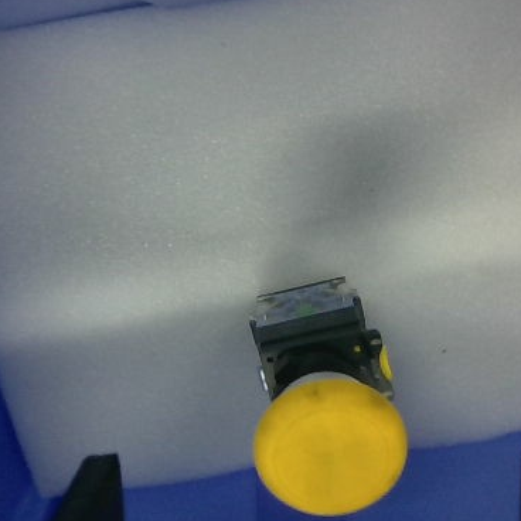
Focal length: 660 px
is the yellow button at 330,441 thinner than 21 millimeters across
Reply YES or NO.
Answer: NO.
